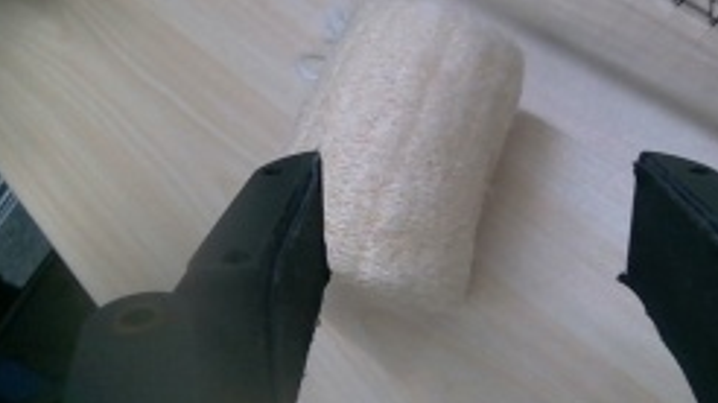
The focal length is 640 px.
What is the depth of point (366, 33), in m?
0.177
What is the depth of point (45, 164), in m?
0.294
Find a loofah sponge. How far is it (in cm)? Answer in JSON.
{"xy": [407, 115], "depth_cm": 16.5}
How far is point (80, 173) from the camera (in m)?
0.283
